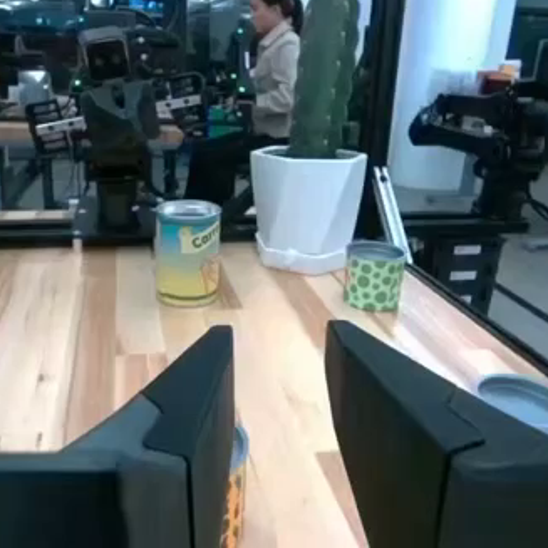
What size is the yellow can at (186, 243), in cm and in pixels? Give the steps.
True span ≈ 10.8 cm
Edges: (185, 306), (188, 202)
Span in pixels = √((188 - 185)² + (306 - 202)²) = 104 px
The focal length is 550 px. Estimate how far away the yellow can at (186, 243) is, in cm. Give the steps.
Distance = focal length · true span / span in pixels = 550 · 10.8 / 104 = 57.1 cm
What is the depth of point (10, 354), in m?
0.47
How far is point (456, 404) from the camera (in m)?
0.07
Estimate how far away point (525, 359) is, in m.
0.49
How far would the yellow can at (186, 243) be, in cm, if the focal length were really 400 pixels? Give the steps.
Distance = focal length · true span / span in pixels = 400 · 10.8 / 104 = 41.5 cm
